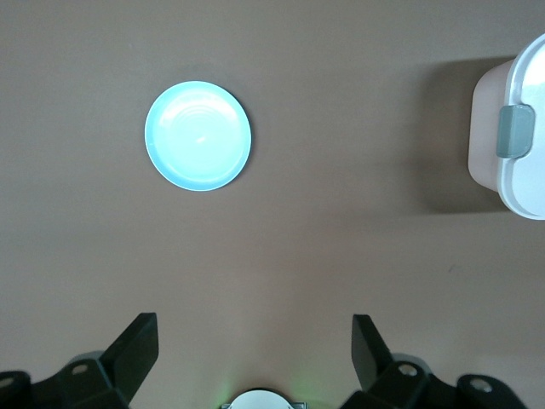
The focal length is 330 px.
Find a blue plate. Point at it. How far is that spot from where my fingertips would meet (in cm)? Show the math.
Where the fingertips would meet: pixel (254, 333), depth ~ 16.4 cm
Blue plate: pixel (197, 125), depth ~ 57.0 cm
Ahead = object depth - fingertip depth = 57.0 - 16.4 = 40.6 cm
Right of the fingertips ~ -12.3 cm
Down from the fingertips ~ -20.5 cm
Total distance = sqrt(ahead**2 + right**2 + down**2) = sqrt(40.6**2 + (-12.3)**2 + (-20.5)**2) = 47.1 cm
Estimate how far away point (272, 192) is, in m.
0.597
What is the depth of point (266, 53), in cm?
54.2
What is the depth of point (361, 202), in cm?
59.4
